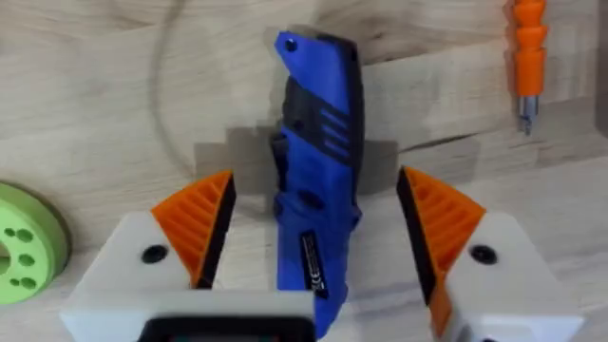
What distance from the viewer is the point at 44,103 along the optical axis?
0.693 ft

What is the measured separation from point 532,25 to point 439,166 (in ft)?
0.324

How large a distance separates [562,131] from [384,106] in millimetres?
125

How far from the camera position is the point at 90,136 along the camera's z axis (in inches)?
8.67

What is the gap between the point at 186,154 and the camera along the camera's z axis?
228mm

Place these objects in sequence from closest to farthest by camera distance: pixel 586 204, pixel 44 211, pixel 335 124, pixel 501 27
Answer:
1. pixel 335 124
2. pixel 501 27
3. pixel 44 211
4. pixel 586 204

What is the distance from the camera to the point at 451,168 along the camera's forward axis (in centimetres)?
24.1

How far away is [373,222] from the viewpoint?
0.833ft

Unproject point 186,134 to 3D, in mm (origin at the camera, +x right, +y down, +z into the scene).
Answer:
(-78, -20, 223)

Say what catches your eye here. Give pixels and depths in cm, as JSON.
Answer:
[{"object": "screwdriver", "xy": [529, 62], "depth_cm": 20.4}]

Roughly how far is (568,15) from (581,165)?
105 mm

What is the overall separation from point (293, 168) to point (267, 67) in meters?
0.064

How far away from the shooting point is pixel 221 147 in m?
0.227

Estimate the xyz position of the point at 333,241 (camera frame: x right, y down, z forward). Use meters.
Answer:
(0.015, 0.046, 0.211)

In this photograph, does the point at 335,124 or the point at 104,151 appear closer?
the point at 335,124

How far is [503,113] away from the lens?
0.228 m

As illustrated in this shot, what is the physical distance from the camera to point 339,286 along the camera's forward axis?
228 mm
